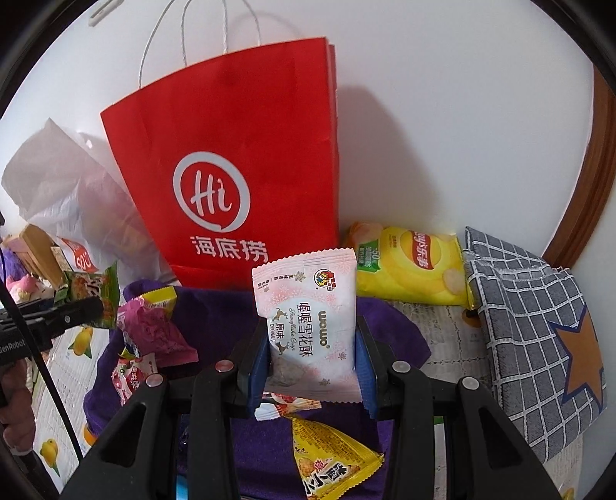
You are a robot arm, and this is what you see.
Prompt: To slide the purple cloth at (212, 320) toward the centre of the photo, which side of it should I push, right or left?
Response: left

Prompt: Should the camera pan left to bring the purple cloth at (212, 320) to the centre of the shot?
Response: yes

